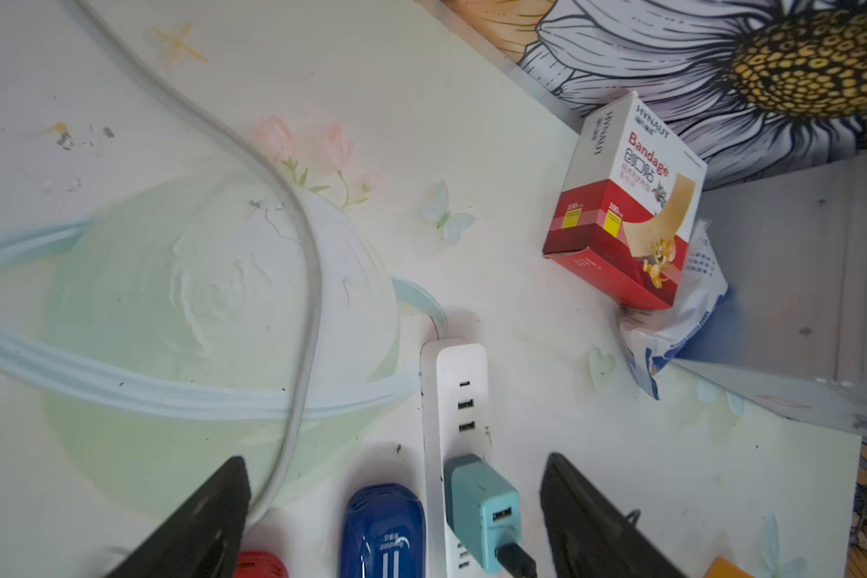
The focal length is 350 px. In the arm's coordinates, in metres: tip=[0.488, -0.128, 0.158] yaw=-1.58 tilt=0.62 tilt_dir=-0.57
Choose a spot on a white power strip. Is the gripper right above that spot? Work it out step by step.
White power strip: pixel (454, 362)
Spot straight below the gripper: (320, 370)
Gap right in the picture ≈ 0.084 m
Gap up in the picture ≈ 0.003 m
Picture right, in the arm's axes = (cos(yaw), sin(yaw)) = (cos(-1.58), sin(-1.58)) = (-0.009, -1.000)
Picture up, in the arm's axes = (-sin(yaw), cos(yaw)) = (1.000, -0.009)
Move = gap right × picture right + gap up × picture up = 0.084 × (-0.009, -1.000) + 0.003 × (1.000, -0.009) = (0.002, -0.084) m
Goal = tip + move = (0.488, -0.128) + (0.002, -0.084) = (0.490, -0.212) m
Length of the move = √(0.002² + (-0.084)²) = 0.084 m
Lined up (within 0.02 m)? 0.084 ≥ 0.02, so no
